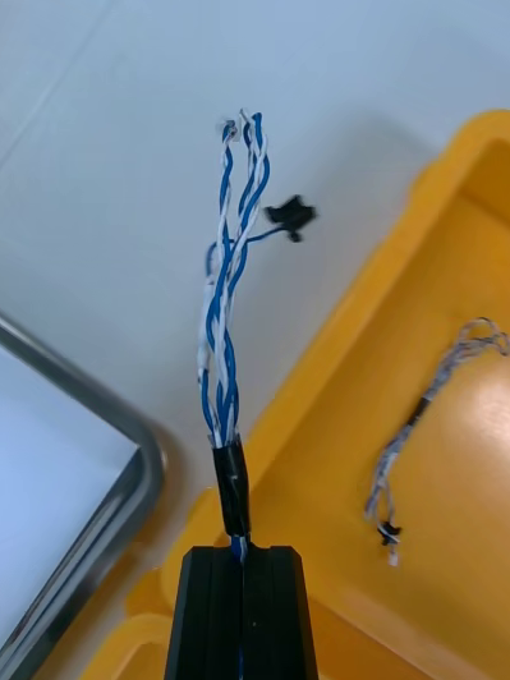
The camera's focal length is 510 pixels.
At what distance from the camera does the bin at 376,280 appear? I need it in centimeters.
24.6 centimeters, roughly.
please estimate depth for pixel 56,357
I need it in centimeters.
31.1 centimeters, roughly.
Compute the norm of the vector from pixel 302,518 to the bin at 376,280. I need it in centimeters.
About 16.3 centimeters.
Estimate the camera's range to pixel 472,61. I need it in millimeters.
Its depth is about 313 millimeters.
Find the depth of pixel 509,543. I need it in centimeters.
The depth is 33.0 centimeters.
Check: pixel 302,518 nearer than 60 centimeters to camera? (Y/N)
Y
